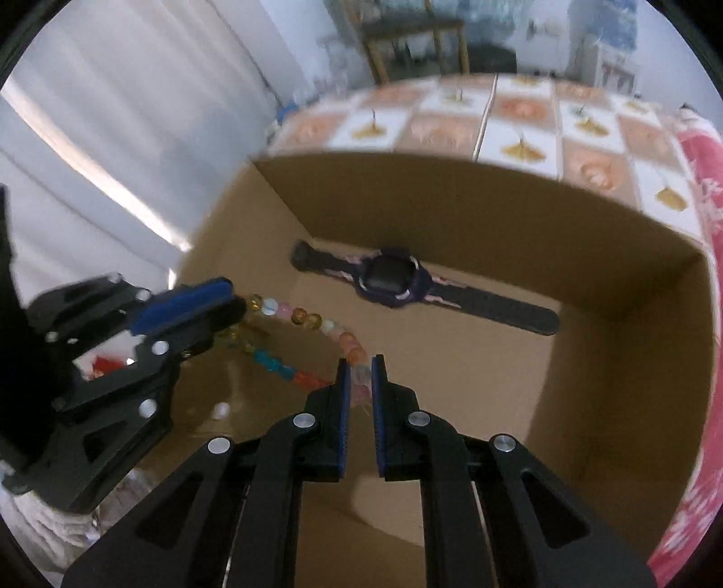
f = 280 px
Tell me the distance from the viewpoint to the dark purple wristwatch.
0.224 m
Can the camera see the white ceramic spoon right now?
no
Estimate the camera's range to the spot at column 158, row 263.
1.027 m
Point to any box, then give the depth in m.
column 452, row 195, 0.164 m
